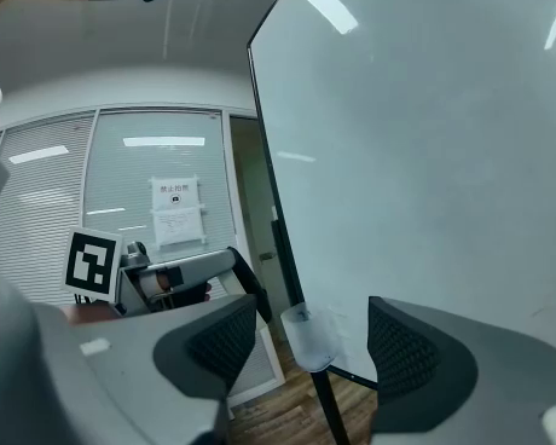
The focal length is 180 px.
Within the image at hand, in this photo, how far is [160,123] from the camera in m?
1.279

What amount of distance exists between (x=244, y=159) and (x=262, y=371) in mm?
1752

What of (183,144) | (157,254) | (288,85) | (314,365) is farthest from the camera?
(183,144)

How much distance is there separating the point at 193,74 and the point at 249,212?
147.7 cm

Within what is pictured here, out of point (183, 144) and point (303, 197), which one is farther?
point (183, 144)

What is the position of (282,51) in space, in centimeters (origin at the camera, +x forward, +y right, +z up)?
(30.3, -0.6, 36.4)

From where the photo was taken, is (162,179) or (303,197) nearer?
(303,197)

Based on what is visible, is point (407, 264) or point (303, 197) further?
point (303, 197)

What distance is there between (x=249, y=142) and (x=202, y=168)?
521 mm

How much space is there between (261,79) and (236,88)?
1607mm

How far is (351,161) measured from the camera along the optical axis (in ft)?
0.698

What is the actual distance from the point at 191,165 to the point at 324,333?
1.440 metres

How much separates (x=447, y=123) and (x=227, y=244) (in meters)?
1.362

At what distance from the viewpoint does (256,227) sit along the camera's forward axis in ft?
5.031

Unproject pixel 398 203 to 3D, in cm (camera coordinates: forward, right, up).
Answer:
(16.8, 12.8, 2.0)

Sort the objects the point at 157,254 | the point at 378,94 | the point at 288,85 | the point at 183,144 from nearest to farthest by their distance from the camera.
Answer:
the point at 378,94
the point at 288,85
the point at 157,254
the point at 183,144

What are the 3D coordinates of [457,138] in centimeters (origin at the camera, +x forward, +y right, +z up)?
(10.5, 15.7, 7.5)

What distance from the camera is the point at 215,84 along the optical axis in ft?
4.976

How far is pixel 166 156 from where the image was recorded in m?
1.269

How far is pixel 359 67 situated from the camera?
17.3 centimetres

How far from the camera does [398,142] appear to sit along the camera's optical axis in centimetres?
15.6

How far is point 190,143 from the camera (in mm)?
1360

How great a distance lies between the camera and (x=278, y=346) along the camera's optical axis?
165.7 cm
